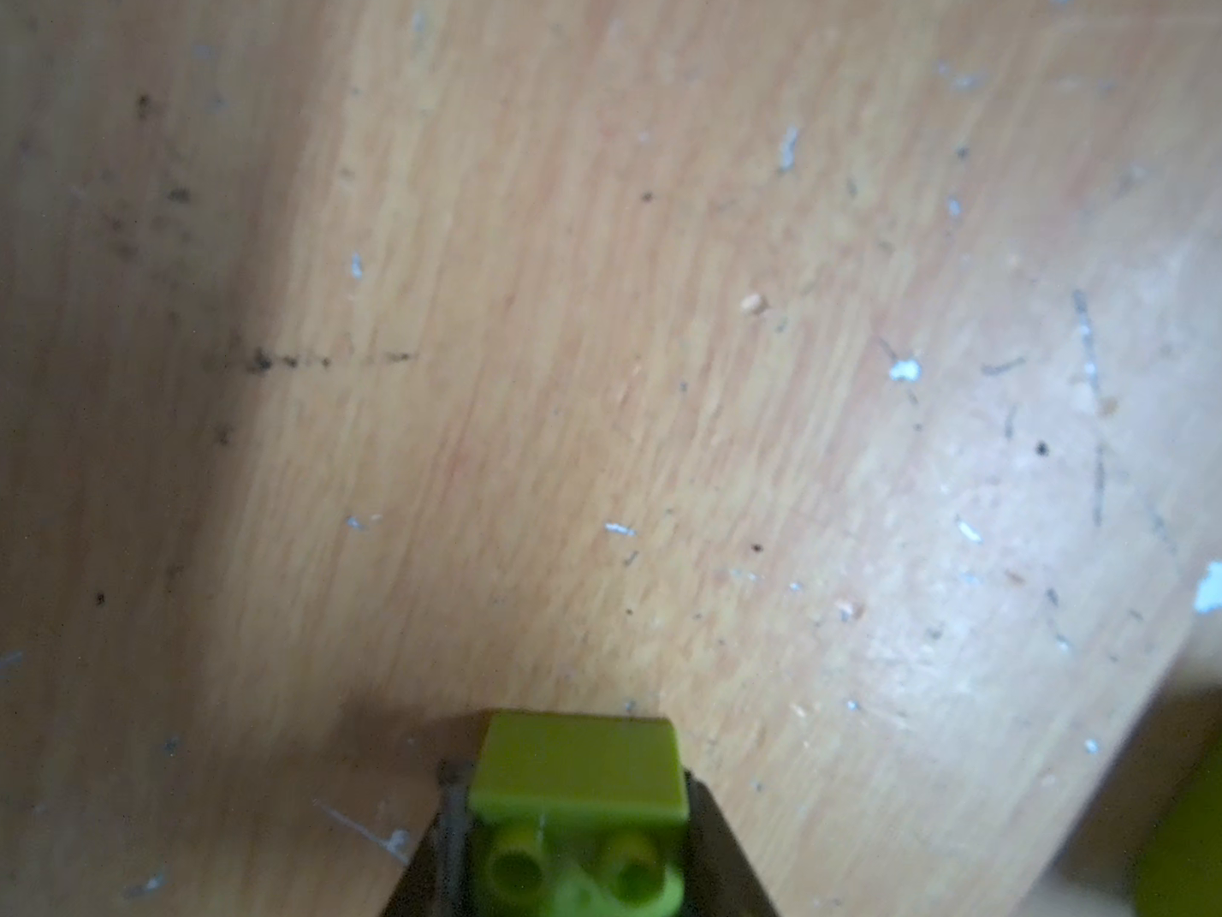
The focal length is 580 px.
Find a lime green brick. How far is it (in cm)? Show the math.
Pixel: (578, 769)
Edges: (472, 851), (679, 851)
Apparent span = 679 - 472 = 207 px
Physical span ~ 2.9 cm
Distance from the camera = focal length * physical span / apparent span = 580 * 2.9 / 207 = 8.1 cm
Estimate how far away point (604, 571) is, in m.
0.092
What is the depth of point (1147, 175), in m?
0.075
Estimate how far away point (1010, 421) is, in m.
0.083
